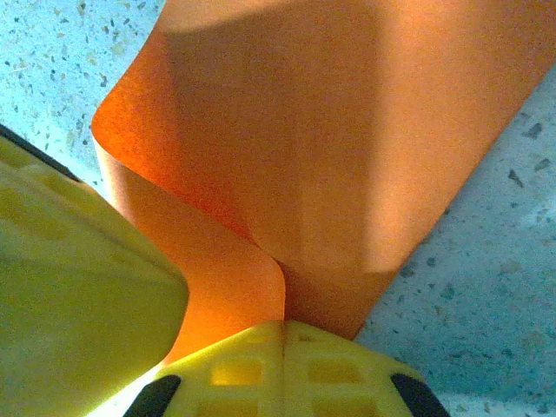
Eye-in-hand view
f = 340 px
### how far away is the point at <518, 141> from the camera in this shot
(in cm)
Around 7 cm.

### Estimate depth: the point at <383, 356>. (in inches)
Roughly 3 in.

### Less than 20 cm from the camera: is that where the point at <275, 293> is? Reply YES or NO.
YES

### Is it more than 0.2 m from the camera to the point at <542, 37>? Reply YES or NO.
NO

